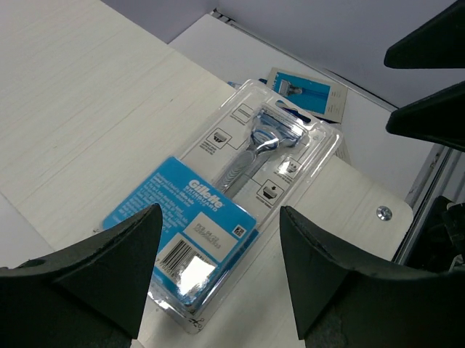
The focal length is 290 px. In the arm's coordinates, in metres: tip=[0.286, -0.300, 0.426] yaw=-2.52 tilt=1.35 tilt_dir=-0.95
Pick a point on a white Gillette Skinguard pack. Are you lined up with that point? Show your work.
White Gillette Skinguard pack: pixel (220, 190)
Going straight down, the gripper lands at: (222, 232)
Gap right in the picture ≈ -0.002 m
Gap up in the picture ≈ 0.035 m
Picture right, in the arm's axes = (cos(yaw), sin(yaw)) = (cos(-2.52), sin(-2.52)) = (-0.813, -0.582)
Picture up, in the arm's axes = (-sin(yaw), cos(yaw)) = (0.582, -0.813)
Move = gap right × picture right + gap up × picture up = -0.002 × (-0.813, -0.582) + 0.035 × (0.582, -0.813) = (0.022, -0.027) m
New position = tip + move = (0.286, -0.300) + (0.022, -0.027) = (0.308, -0.327) m
Distance to move = √(0.022² + (-0.027)²) = 0.035 m
Lined up (within 0.02 m)? 0.035 ≥ 0.02, so no
